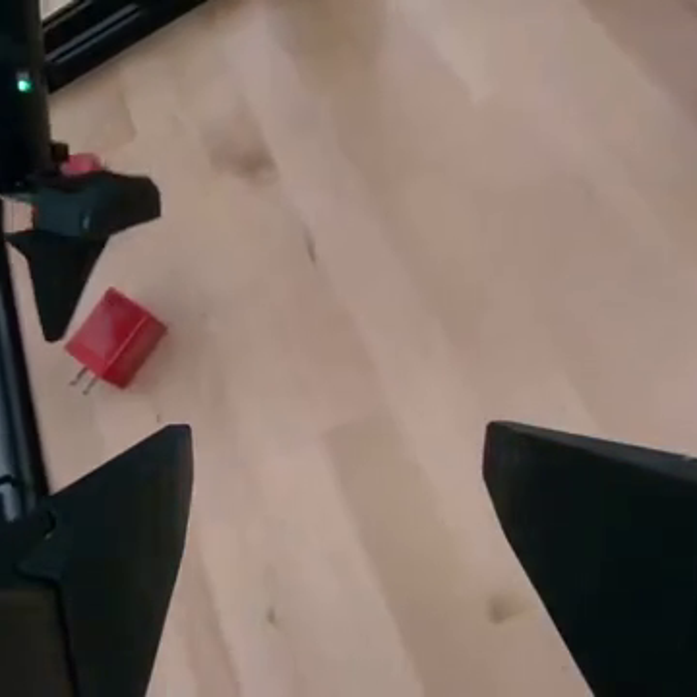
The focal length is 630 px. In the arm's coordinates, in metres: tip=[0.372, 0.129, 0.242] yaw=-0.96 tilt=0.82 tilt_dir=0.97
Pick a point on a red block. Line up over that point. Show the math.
Red block: at (111, 345)
Going straight down, the gripper lands at: (481, 561)
Error right in the picture ≈ -0.223 m
Error up in the picture ≈ 0.142 m
Picture right, in the arm's axes = (cos(yaw), sin(yaw)) = (cos(-0.96), sin(-0.96)) = (0.574, -0.819)
Picture up, in the arm's axes = (-sin(yaw), cos(yaw)) = (0.819, 0.574)
Move = error right * picture right + error up * picture up = -0.223 * (0.574, -0.819) + 0.142 * (0.819, 0.574) = (-0.012, 0.264) m
Goal = tip + move = (0.372, 0.129) + (-0.012, 0.264) = (0.360, 0.393) m
Distance to move = sqrt((-0.012)^2 + 0.264^2) = 0.264 m
Lined up before the move (within 0.02 m)? 0.264 >= 0.02, so no
